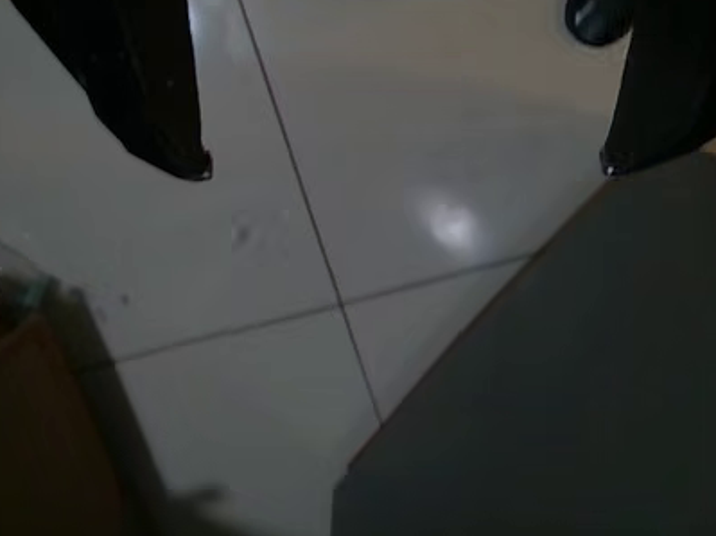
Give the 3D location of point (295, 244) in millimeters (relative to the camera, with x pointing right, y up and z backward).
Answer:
(-67, 25, -756)

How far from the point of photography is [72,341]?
0.796 meters

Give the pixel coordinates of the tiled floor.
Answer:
[311, 22]

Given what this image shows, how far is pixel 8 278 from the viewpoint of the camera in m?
0.747

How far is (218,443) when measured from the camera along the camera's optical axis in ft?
2.804

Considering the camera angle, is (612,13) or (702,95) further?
(612,13)

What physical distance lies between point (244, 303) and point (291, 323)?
5.6 centimetres

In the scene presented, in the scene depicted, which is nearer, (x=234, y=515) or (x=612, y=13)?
(x=612, y=13)

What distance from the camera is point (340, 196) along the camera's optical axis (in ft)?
2.402

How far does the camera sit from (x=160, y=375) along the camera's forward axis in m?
0.821

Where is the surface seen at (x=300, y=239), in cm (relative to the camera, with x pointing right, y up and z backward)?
(-6.1, 3.1, -75.4)

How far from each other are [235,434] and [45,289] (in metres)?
0.275

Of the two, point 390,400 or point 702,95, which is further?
point 390,400

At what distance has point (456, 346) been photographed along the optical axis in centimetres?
80.0

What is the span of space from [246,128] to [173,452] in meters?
0.410

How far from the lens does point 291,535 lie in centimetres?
90.5

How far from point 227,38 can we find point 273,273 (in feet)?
0.823

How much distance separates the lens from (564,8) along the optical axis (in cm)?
65.1
